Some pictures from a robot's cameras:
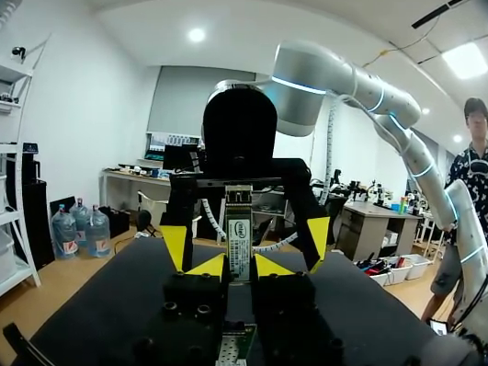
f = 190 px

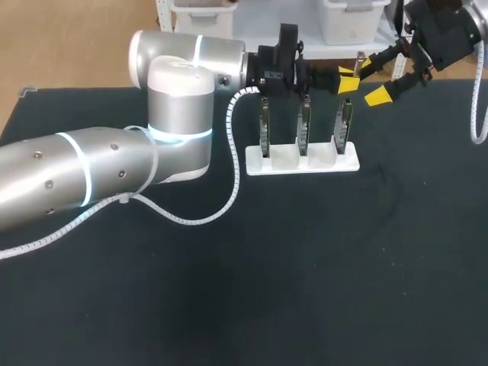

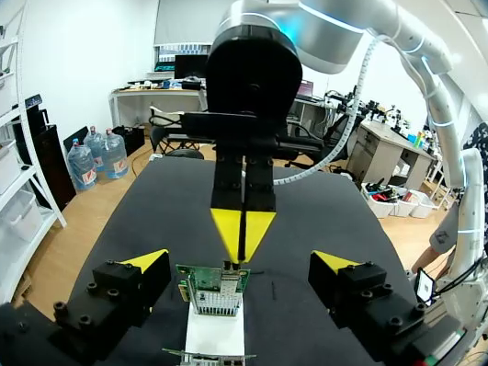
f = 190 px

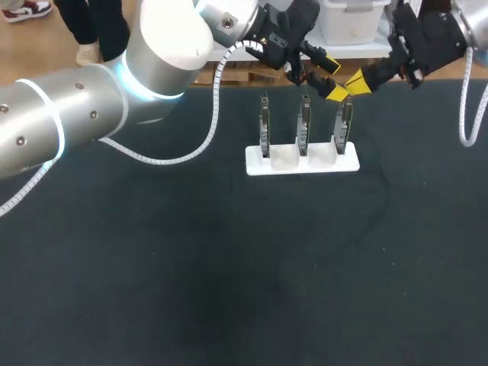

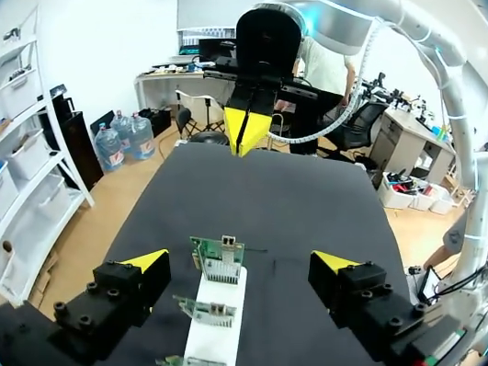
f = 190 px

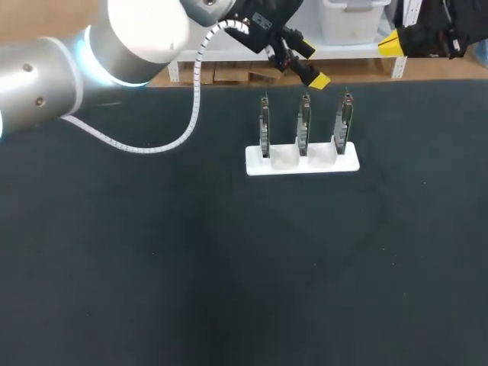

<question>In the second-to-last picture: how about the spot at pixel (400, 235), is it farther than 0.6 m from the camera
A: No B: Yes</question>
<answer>B</answer>
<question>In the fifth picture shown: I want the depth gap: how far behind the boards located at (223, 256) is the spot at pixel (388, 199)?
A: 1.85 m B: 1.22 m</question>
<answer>B</answer>
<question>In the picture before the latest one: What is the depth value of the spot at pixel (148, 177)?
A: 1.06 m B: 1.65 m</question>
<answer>B</answer>
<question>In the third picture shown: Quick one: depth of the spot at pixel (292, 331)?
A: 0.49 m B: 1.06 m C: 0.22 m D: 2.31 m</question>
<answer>C</answer>
